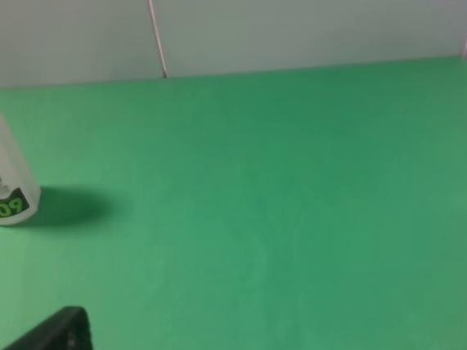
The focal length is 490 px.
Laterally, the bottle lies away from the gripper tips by 22.6 cm to the left.
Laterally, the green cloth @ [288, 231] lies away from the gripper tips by 2.4 cm to the right.
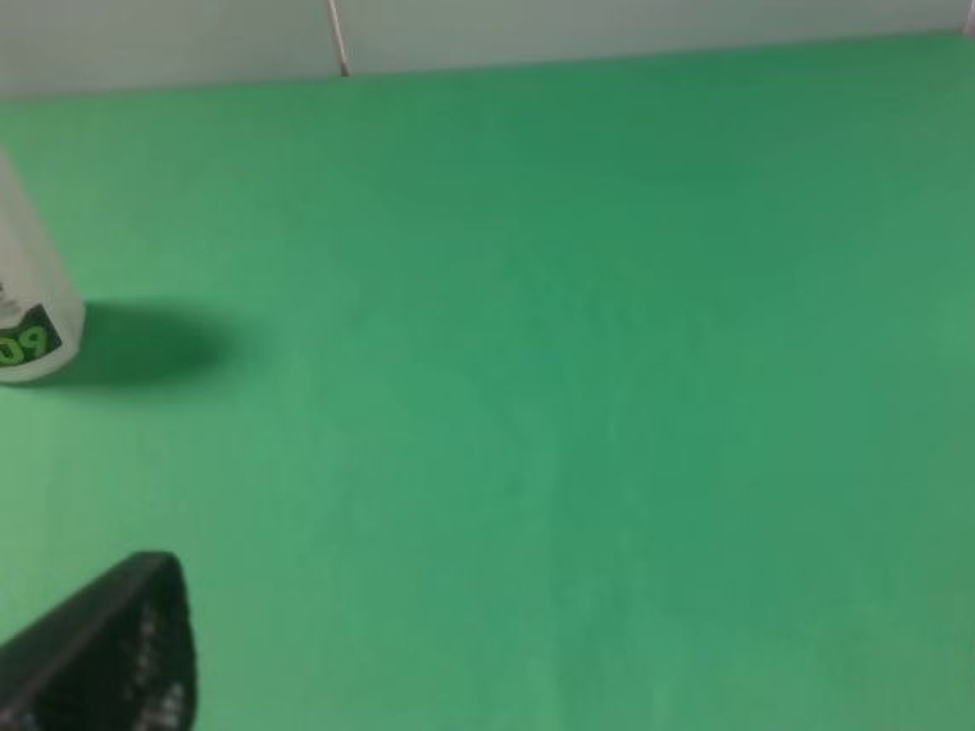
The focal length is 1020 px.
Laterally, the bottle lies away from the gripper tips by 22.6 cm to the left.
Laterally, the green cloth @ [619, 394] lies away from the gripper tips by 3.3 cm to the right.
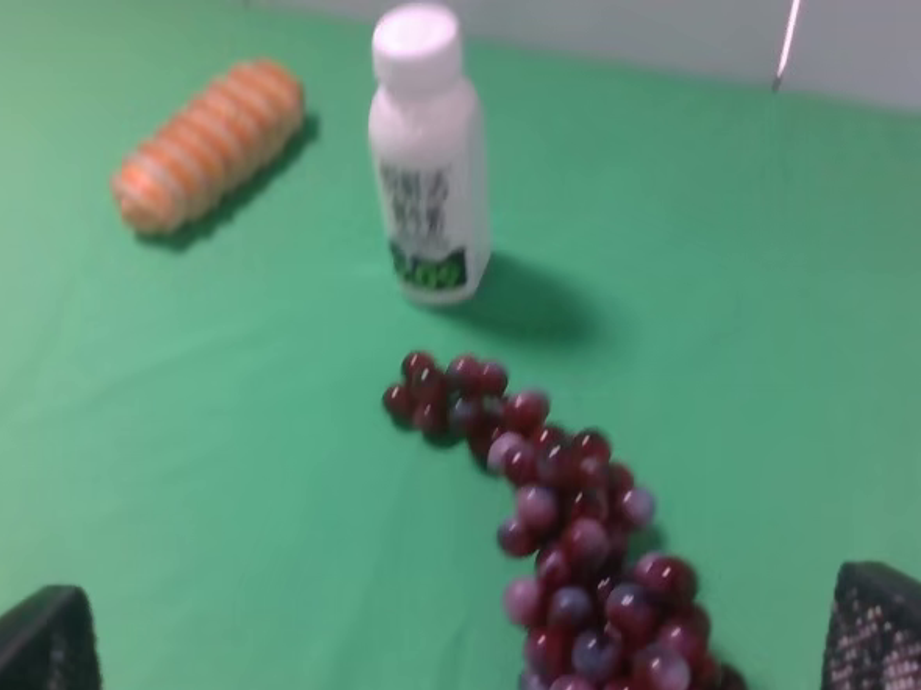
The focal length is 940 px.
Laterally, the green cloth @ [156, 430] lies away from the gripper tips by 13.8 cm to the left.
